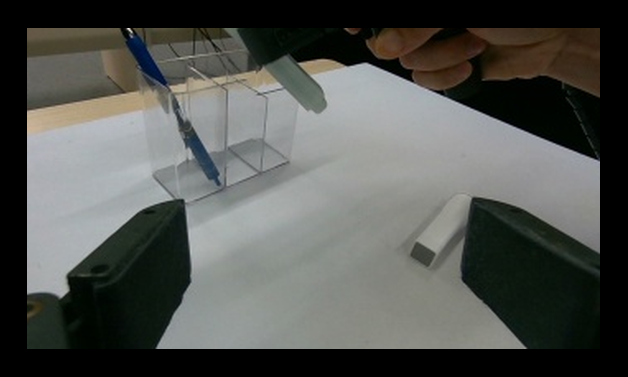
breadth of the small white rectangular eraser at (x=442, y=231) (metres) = 0.020
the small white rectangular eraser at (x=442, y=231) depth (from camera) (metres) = 0.288
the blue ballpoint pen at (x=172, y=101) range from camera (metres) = 0.245
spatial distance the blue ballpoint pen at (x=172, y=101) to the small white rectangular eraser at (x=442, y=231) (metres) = 0.228
